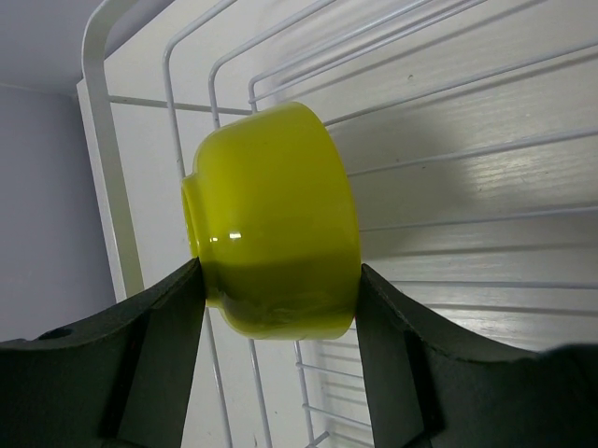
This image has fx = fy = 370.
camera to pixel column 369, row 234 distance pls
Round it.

22 centimetres

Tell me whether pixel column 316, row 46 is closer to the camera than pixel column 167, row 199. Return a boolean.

true

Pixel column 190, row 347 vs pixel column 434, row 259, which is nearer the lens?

pixel column 190, row 347

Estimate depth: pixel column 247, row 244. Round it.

12 centimetres

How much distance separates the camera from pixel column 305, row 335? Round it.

14 centimetres

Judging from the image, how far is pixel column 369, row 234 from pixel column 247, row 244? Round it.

12 centimetres

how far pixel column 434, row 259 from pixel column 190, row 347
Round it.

14 centimetres

